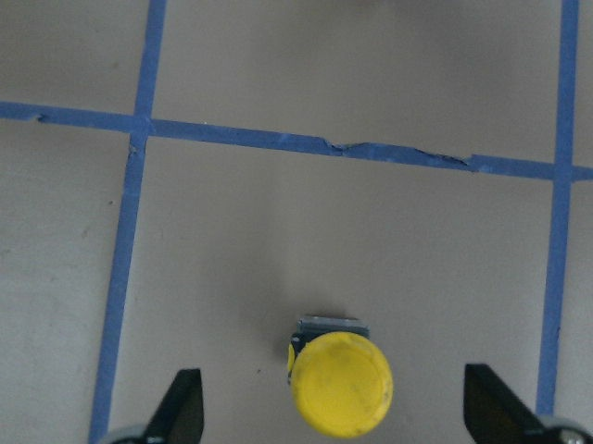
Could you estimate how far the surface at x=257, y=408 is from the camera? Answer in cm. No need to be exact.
23 centimeters
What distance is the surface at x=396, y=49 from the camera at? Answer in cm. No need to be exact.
25 centimeters
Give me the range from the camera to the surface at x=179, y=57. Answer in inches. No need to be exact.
10 inches
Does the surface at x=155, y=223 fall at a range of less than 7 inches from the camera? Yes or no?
No
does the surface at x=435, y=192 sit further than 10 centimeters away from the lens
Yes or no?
Yes
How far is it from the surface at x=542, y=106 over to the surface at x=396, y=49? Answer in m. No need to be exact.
0.09 meters
